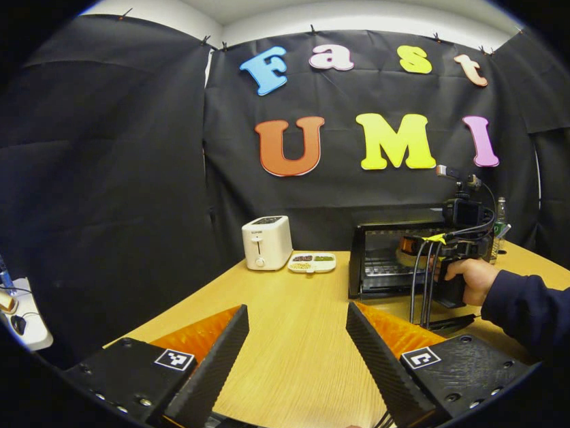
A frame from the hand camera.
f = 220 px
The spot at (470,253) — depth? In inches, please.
8.3 in

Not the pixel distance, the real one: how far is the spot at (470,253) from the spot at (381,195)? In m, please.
0.611 m

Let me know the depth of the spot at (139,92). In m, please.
0.557 m

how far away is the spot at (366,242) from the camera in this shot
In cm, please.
42.7 cm

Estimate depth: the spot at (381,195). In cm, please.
79.1 cm

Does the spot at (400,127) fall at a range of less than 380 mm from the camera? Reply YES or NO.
NO

